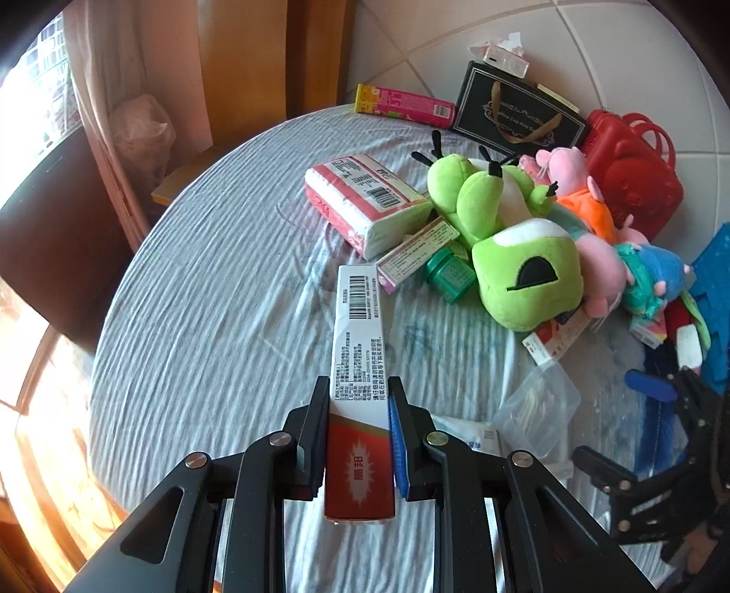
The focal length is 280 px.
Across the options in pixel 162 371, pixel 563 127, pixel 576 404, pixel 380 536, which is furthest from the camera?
pixel 563 127

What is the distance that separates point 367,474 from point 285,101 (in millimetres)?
767

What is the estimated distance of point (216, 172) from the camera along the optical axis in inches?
13.84

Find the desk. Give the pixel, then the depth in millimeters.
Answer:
(205, 319), 238 millimeters

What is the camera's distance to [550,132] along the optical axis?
39.6 cm

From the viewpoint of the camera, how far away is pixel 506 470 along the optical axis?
0.209 feet

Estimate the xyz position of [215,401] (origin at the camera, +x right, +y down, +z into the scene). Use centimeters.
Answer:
(-12.0, 7.4, 20.3)

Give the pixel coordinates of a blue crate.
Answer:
(716,310)

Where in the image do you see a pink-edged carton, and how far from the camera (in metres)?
(418,251), 0.261 metres

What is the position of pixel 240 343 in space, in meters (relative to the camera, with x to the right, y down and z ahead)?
(-0.106, 0.028, 0.231)

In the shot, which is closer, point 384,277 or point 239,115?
point 384,277

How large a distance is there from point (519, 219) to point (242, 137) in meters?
0.795

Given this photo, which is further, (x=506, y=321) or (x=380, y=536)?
(x=506, y=321)

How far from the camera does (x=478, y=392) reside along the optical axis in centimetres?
23.2

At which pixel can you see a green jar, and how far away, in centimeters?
(450, 271), 25.0 centimeters

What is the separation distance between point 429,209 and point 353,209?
0.274ft

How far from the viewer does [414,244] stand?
0.865 ft

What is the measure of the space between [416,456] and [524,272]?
189 mm

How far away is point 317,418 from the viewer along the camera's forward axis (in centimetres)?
9.0

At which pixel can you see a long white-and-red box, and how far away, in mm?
(358, 365), 115 mm

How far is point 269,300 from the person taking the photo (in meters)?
0.255

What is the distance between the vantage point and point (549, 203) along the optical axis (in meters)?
0.247
